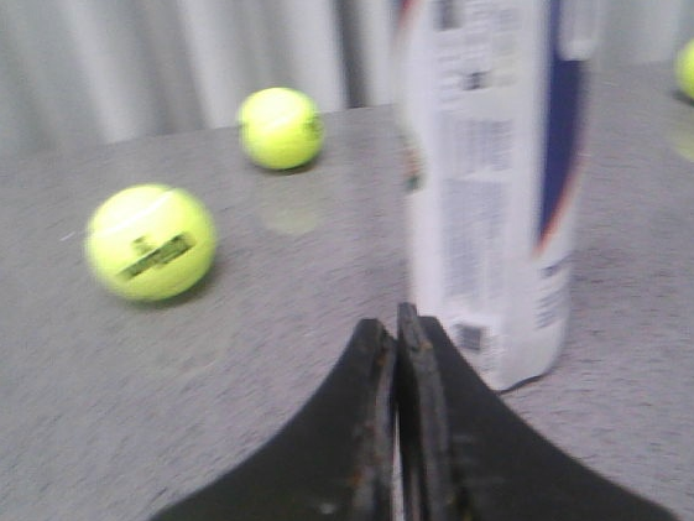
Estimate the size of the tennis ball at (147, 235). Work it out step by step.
Physical span ≈ 6.7 cm
Edge pixels: (124, 189), (176, 293)
Span in the image = √((176 − 124)² + (293 − 189)²) = 116 px
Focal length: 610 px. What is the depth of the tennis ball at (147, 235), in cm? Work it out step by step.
Distance = focal length × physical span ÷ span in the image = 610 × 6.7 ÷ 116 = 35.2 cm
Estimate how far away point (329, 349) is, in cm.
32.4
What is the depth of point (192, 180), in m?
0.52
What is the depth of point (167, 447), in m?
0.28
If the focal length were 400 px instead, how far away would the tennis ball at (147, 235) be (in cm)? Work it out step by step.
Distance = focal length × physical span ÷ span in the image = 400 × 6.7 ÷ 116 = 23.1 cm
